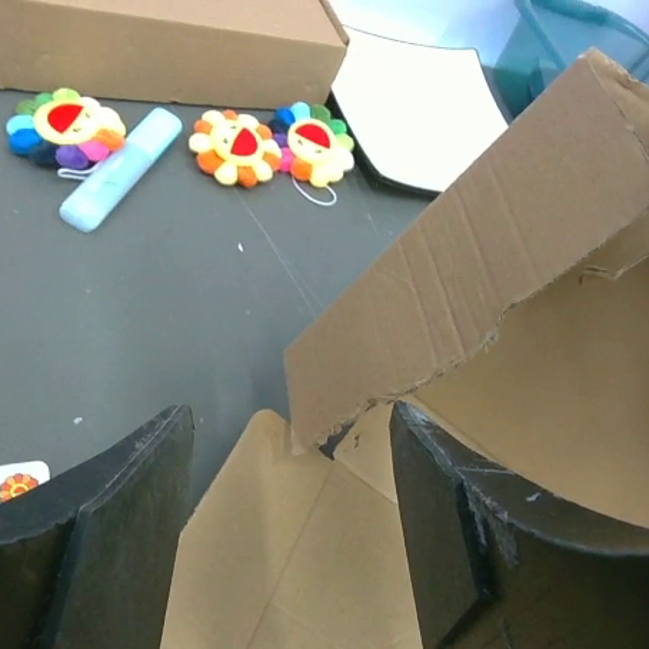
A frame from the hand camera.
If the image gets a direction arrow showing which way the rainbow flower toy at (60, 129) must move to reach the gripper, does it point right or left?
right
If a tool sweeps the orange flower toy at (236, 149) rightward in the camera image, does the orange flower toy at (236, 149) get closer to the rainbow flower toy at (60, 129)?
no
